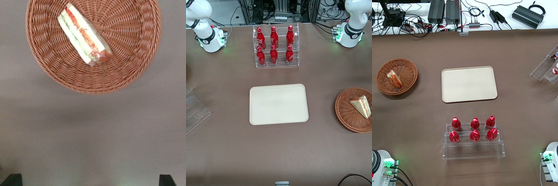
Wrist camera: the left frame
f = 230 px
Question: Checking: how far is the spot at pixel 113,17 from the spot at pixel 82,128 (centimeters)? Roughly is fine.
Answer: 31

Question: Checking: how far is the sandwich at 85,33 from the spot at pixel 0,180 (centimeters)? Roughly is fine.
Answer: 54

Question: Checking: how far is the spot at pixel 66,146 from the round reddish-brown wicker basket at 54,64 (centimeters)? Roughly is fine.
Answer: 25

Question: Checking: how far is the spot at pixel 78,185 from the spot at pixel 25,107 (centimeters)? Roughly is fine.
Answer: 29

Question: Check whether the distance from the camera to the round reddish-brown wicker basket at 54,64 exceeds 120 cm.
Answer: no

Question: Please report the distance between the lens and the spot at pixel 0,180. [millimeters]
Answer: 726

